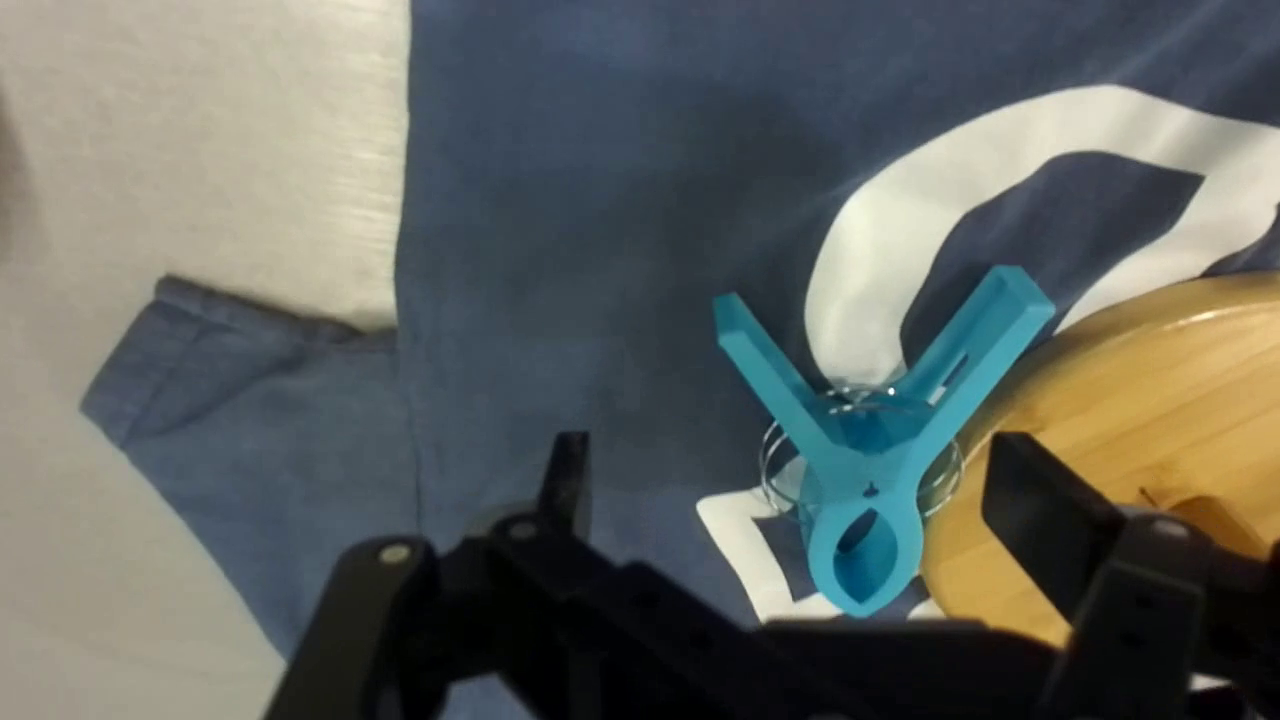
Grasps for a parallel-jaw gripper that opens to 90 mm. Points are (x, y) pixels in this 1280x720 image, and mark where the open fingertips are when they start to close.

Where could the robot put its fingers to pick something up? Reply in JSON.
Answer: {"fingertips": [[720, 382], [1058, 290]]}

